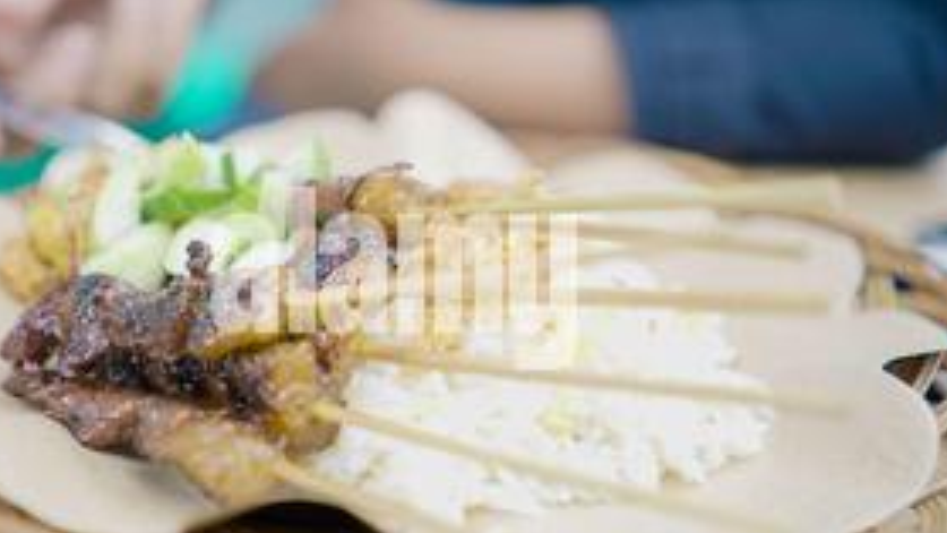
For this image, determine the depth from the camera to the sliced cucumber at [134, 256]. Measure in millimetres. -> 474 mm.
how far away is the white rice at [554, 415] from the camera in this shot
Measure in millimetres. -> 436 mm.
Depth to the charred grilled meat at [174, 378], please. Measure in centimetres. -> 44 cm.
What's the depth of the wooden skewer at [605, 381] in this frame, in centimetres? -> 39 cm.
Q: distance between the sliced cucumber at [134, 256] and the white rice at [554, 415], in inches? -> 4 in.
